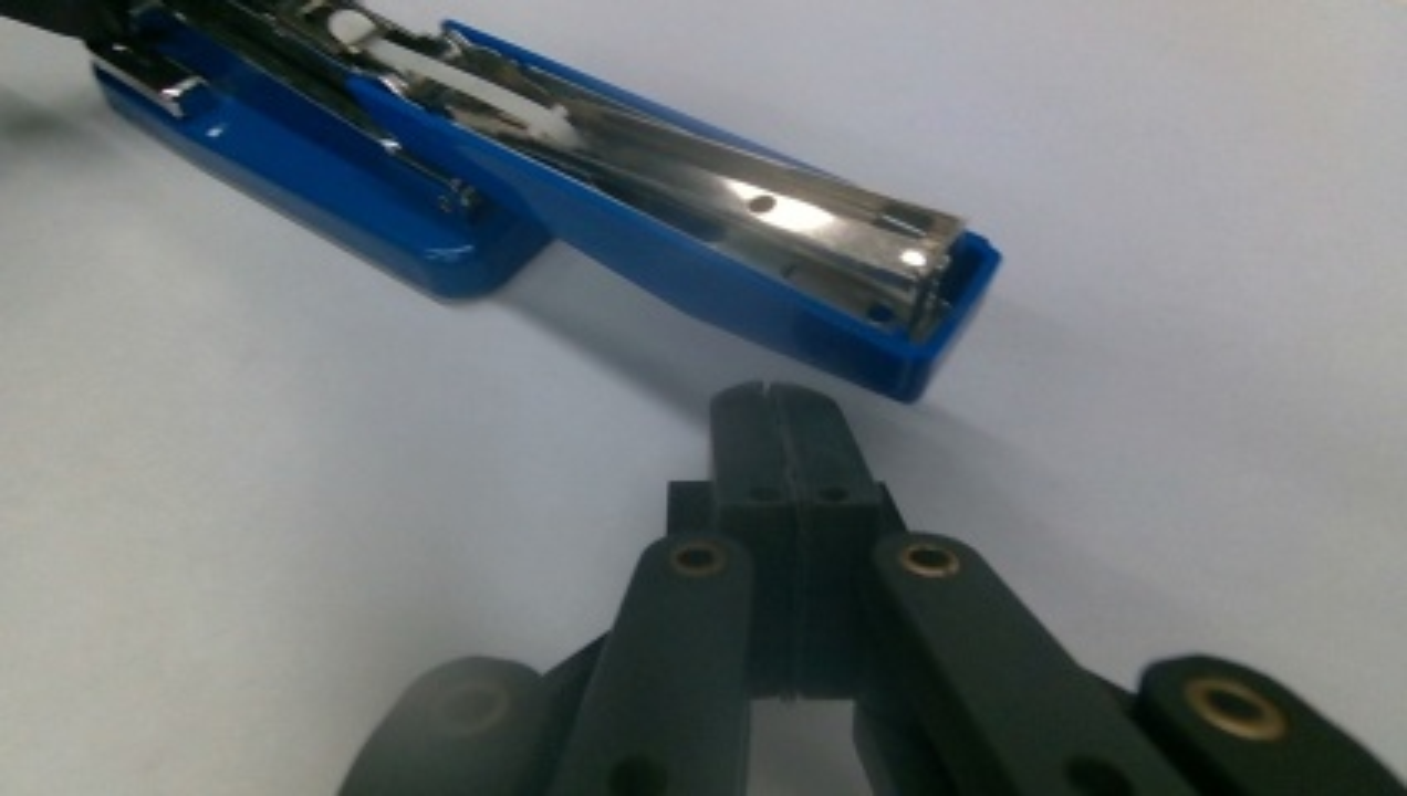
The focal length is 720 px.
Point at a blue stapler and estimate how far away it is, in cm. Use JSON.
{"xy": [446, 150], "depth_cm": 12.6}
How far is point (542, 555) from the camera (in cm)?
11.3
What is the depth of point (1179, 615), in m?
0.11
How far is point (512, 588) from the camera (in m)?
0.11
